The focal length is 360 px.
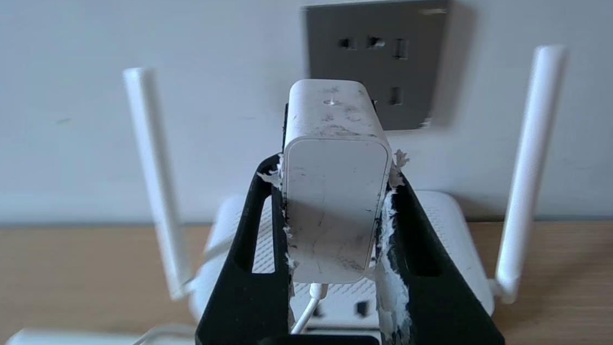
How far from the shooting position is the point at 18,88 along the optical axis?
24.8cm

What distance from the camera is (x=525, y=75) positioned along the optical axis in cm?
25.3

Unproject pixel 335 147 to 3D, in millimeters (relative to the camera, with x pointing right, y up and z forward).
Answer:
(8, 7, 95)

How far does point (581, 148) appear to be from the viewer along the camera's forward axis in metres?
0.292

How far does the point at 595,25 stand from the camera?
235mm

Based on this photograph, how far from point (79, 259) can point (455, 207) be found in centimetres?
33.1

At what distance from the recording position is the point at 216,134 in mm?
283

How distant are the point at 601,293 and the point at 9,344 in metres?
0.435

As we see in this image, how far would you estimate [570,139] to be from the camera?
0.287 metres

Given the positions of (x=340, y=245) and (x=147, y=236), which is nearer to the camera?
(x=340, y=245)

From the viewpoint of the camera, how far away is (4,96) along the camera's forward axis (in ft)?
0.828

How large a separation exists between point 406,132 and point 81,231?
0.322 m

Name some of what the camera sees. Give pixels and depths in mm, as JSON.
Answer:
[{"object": "router", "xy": [455, 220], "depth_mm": 264}, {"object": "adapter", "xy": [335, 200], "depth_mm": 102}, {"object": "wall socket", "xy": [378, 57], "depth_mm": 233}]

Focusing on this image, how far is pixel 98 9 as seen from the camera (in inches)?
8.58

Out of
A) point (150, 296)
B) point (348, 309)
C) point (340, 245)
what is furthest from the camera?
point (150, 296)

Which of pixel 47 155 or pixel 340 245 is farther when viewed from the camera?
pixel 47 155

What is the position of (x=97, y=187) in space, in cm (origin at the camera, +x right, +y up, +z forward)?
(-18.6, -1.3, 30.8)

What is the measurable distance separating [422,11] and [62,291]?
35.3cm
